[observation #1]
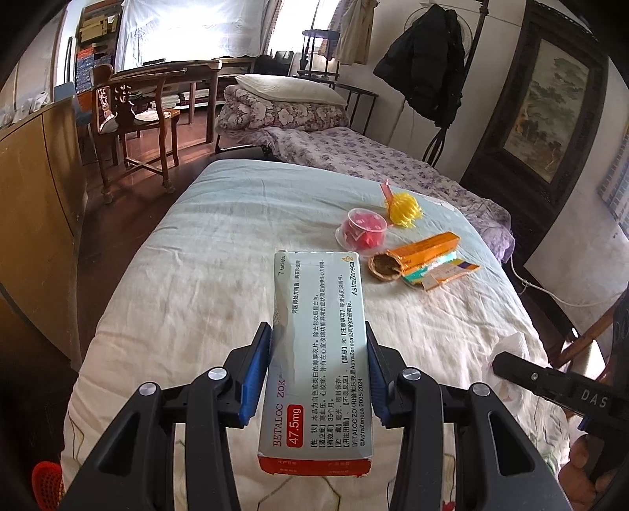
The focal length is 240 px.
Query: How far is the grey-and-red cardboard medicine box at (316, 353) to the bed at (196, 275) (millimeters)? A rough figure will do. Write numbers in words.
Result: one hundred thirty-nine millimetres
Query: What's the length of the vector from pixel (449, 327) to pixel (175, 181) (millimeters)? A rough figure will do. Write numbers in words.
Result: one thousand five hundred eight millimetres
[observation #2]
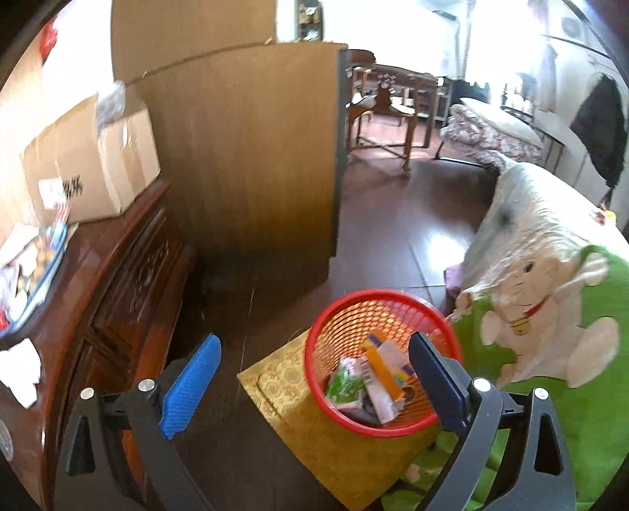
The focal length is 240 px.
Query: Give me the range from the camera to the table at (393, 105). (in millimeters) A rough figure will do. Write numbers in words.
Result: one thousand one hundred seventy-eight millimetres
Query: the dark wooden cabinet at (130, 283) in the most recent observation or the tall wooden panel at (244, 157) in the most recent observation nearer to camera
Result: the dark wooden cabinet
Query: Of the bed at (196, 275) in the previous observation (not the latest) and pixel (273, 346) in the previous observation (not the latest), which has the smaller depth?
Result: pixel (273, 346) in the previous observation (not the latest)
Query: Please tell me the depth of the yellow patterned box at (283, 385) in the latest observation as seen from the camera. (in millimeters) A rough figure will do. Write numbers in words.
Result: four hundred twenty-three millimetres
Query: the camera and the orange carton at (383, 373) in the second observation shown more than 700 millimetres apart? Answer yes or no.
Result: no
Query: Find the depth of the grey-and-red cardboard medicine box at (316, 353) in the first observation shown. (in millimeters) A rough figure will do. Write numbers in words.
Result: ninety-one millimetres
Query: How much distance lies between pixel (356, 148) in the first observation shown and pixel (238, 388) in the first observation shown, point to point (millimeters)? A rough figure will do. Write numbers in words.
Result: one thousand three hundred seventy-six millimetres
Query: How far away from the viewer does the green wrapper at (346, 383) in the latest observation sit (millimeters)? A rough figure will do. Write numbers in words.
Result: three hundred forty-four millimetres
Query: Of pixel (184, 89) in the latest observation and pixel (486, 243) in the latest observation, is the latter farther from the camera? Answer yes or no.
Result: yes
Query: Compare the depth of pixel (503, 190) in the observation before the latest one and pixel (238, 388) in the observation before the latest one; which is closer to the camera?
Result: pixel (238, 388) in the observation before the latest one
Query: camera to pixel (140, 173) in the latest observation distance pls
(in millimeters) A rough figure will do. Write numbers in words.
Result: four hundred fifteen millimetres
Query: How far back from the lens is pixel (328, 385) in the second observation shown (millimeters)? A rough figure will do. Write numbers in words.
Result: three hundred fifty-two millimetres
